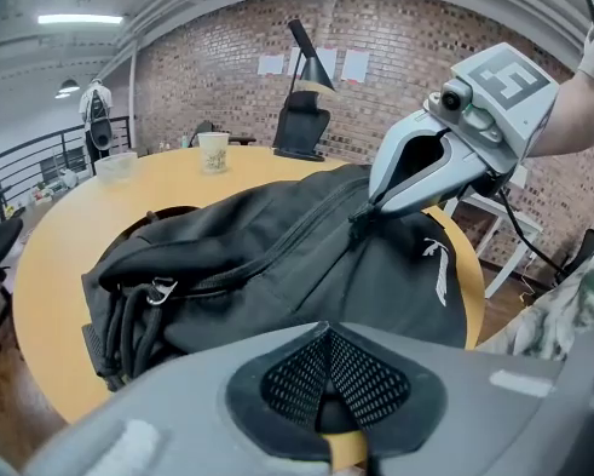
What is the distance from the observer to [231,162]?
0.509 meters

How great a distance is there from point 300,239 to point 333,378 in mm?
99

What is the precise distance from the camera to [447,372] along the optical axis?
40mm

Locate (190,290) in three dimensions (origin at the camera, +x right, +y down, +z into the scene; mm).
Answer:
(-57, 27, 91)

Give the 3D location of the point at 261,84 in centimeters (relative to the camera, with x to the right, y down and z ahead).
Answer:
(-42.9, -163.7, 162.9)

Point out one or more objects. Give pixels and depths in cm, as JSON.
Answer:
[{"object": "zipper", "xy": [252, 264], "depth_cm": 12.7}]

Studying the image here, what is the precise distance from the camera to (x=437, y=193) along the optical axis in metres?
0.116

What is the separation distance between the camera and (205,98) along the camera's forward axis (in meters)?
1.989

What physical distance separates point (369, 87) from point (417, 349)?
1.907m

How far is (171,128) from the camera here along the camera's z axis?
2.484m

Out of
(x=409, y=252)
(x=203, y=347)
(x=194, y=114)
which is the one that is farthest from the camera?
(x=194, y=114)

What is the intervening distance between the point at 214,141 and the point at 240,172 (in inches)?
3.74

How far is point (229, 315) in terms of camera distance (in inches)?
3.87

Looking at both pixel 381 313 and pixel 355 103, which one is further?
pixel 355 103

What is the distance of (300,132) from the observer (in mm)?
1286

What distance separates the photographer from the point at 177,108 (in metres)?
2.254

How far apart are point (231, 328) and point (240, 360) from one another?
0.033m

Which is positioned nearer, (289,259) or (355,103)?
(289,259)
